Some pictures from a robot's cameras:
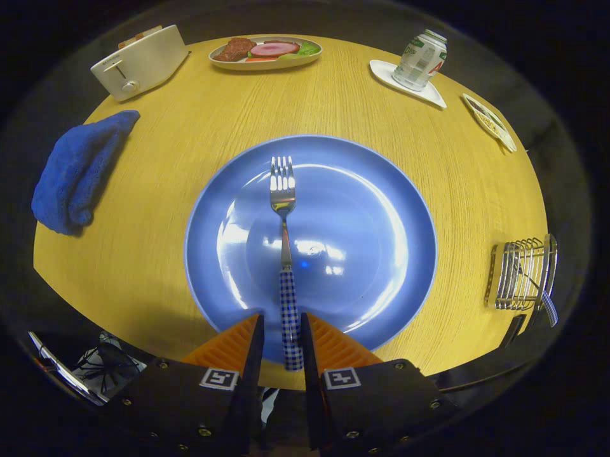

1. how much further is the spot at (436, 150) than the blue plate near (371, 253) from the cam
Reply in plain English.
That's about 4.3 centimetres.
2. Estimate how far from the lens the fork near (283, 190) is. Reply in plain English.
Looks like 17.2 centimetres.
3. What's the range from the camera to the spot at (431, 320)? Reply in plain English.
Roughly 17.3 centimetres.
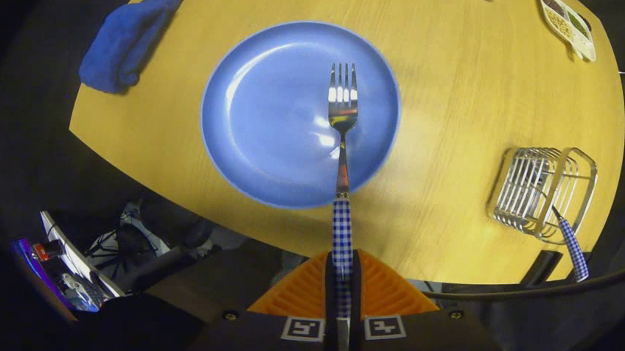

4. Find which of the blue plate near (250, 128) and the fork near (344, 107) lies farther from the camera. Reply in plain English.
That's the blue plate.
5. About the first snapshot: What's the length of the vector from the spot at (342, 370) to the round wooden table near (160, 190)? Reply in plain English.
Straight line: 22.9 centimetres.
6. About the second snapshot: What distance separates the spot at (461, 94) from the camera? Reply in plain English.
About 22.0 centimetres from the camera.
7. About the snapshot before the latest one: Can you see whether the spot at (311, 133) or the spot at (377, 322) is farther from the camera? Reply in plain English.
I think the spot at (311, 133).
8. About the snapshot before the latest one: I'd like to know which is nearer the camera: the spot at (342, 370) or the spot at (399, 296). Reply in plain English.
Pretty sure it's the spot at (342, 370).
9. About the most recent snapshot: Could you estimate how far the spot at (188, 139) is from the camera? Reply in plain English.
The spot at (188, 139) sits about 27.3 centimetres away.
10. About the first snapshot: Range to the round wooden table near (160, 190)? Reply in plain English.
I'd estimate 17.5 centimetres.
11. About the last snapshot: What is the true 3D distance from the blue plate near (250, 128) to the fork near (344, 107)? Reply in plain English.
About 11.8 centimetres apart.
